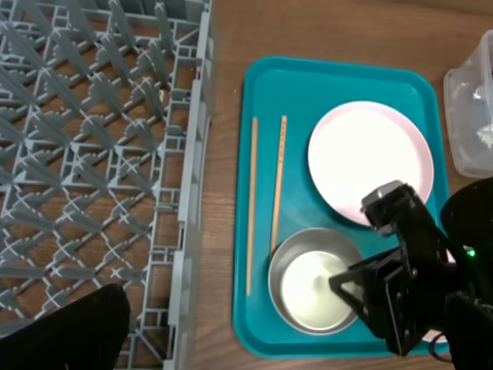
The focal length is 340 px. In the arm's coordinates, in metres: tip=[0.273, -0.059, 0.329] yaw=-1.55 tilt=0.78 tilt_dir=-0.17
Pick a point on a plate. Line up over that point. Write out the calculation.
Plate: pixel (368, 148)
Going straight down, the gripper lands at: (237, 294)
Offset right in the image ≈ 0.179 m
Offset up in the image ≈ 0.205 m
Image right, in the arm's axes = (cos(yaw), sin(yaw)) = (cos(-1.55), sin(-1.55)) = (0.021, -1.000)
Image up, in the arm's axes = (-sin(yaw), cos(yaw)) = (1.000, 0.021)
Move = offset right · image right + offset up · image up = 0.179 · (0.021, -1.000) + 0.205 · (1.000, 0.021) = (0.209, -0.175) m
Goal = tip + move = (0.273, -0.059) + (0.209, -0.175) = (0.482, -0.234) m
Distance to move = √(0.209² + (-0.175)²) = 0.273 m
Lined up before moving (within 0.02 m)? 0.273 ≥ 0.02, so no
